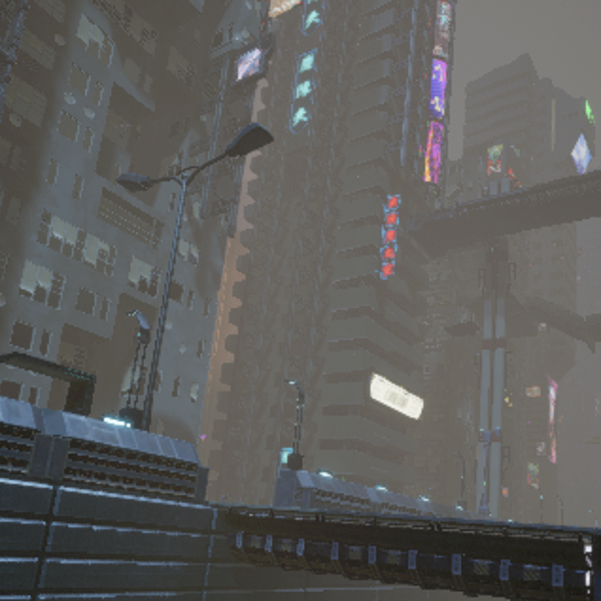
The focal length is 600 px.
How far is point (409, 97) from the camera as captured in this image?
6095 centimetres

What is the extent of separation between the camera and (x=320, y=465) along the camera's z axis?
5078 centimetres

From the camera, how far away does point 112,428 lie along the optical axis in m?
18.7

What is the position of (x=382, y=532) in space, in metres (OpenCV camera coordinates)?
(2.44, 6.87, 16.89)

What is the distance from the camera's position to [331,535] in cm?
1809

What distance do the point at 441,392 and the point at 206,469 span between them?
5449cm

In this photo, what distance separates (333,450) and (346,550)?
110ft

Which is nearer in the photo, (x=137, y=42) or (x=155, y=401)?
(x=155, y=401)

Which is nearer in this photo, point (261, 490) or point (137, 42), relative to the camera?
point (137, 42)

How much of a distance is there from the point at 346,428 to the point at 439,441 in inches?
846

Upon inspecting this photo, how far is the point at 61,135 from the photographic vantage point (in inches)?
1388

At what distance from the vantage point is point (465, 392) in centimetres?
6924

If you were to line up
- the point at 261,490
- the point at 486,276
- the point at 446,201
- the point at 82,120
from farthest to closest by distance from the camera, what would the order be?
the point at 446,201 → the point at 486,276 → the point at 261,490 → the point at 82,120

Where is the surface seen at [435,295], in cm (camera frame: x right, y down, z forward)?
(1745, -14, 7776)

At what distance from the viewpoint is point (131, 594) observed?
17.2m

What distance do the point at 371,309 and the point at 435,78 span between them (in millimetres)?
28534

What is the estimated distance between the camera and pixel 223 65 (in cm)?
4393

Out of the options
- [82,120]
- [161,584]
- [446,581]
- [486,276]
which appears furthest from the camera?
[486,276]

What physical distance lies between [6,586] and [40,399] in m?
17.9

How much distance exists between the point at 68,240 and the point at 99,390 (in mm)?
10166

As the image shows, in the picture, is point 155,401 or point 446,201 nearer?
point 155,401

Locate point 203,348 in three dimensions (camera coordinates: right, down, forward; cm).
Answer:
(-646, 351, 4107)

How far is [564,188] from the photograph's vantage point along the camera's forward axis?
2056 inches
